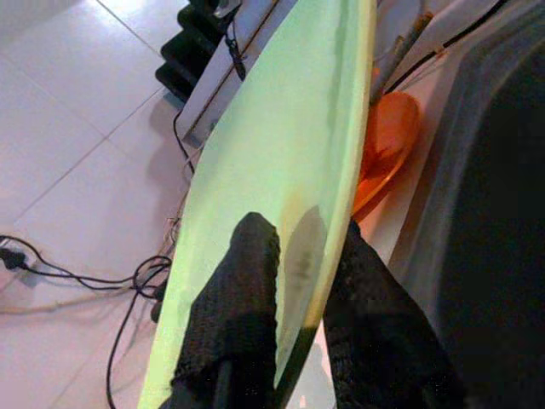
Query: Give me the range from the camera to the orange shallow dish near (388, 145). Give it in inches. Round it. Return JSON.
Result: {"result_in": 13}
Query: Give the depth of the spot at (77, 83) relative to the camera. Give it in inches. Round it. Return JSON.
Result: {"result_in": 29}
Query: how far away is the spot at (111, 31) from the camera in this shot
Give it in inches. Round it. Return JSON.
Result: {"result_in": 32}
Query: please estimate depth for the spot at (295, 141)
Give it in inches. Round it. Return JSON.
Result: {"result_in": 6}
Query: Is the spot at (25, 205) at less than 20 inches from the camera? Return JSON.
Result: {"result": false}
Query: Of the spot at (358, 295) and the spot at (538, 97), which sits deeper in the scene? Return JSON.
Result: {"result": "spot at (538, 97)"}
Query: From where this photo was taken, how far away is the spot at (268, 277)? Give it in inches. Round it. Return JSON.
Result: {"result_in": 3}
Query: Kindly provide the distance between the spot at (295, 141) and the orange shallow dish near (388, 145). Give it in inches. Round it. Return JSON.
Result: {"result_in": 8}
